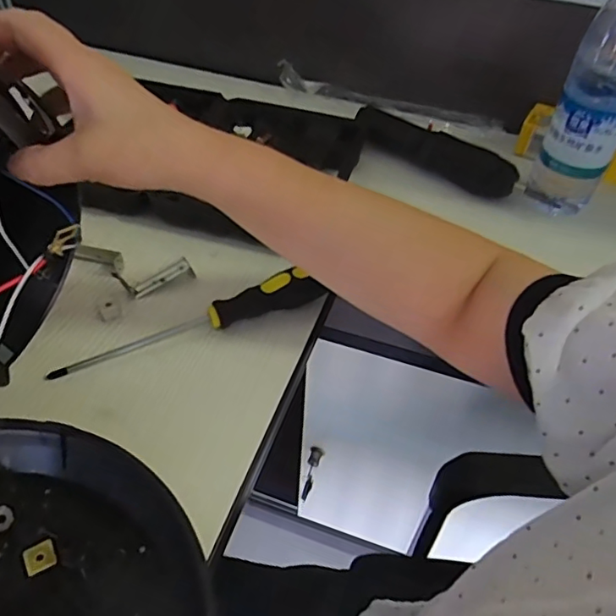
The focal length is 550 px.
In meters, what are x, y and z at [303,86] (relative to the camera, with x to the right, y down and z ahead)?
(-0.006, -0.277, 0.683)

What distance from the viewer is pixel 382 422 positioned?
715mm

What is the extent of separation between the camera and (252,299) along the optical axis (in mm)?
423

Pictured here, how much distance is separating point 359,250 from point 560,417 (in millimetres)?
148

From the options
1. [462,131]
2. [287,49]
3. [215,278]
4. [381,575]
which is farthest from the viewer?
[287,49]

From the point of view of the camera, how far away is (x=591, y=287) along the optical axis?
0.29m

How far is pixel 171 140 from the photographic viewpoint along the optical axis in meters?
0.28

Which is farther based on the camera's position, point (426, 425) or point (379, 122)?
point (426, 425)

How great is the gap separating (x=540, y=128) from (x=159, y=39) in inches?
19.54

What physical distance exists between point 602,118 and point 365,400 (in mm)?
404

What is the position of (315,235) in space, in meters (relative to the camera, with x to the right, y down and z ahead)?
(0.004, -0.043, 0.328)

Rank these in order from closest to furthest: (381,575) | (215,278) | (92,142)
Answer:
(92,142) → (215,278) → (381,575)

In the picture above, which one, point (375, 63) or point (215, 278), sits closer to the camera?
point (215, 278)

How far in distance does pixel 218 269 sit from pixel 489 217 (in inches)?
11.04

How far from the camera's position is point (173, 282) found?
449mm

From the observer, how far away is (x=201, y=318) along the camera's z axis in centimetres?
42.0

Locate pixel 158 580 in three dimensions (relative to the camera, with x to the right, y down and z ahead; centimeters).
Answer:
(-7.9, 14.4, 29.0)

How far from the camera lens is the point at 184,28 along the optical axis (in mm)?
710

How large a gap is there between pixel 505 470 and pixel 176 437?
0.31 metres

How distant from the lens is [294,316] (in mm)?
423

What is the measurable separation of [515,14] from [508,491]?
0.49 metres

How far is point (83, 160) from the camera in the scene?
0.28 meters

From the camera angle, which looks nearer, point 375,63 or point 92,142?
point 92,142
